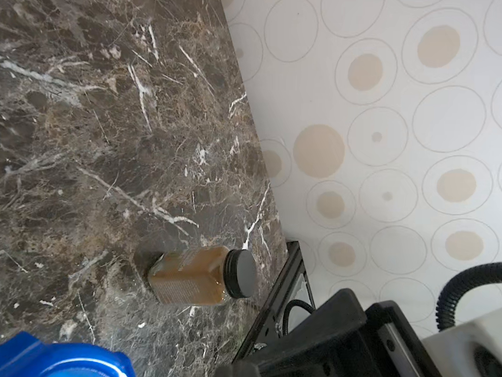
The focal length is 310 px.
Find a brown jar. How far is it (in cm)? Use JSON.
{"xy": [202, 276], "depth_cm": 28.9}
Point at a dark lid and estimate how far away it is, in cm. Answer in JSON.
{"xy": [239, 270], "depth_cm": 28.0}
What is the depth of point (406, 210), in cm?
61.1
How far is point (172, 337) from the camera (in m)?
0.343
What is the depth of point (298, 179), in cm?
68.1
